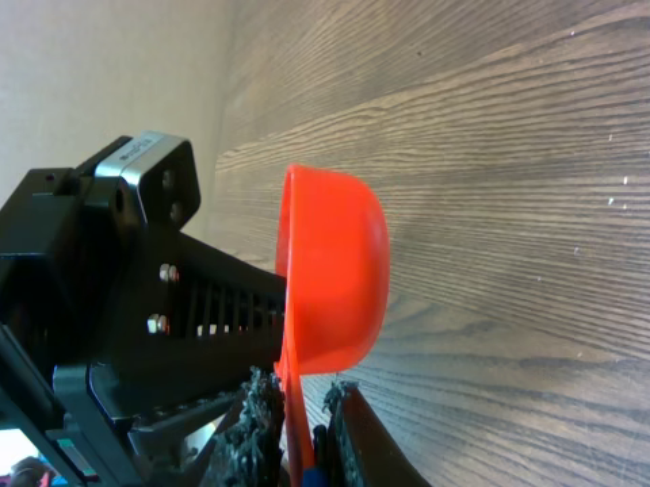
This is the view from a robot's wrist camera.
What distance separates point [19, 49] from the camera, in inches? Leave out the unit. 23.7
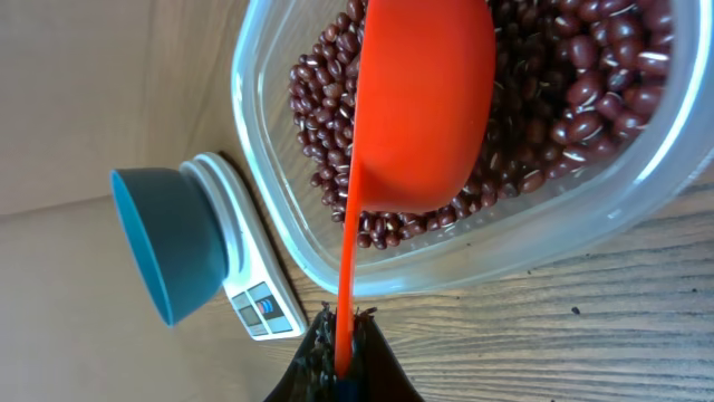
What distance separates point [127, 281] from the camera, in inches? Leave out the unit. 40.1
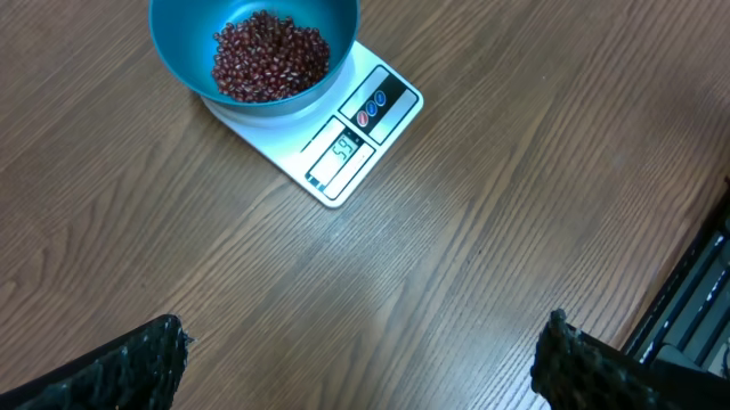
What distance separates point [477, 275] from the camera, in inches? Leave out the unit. 14.5
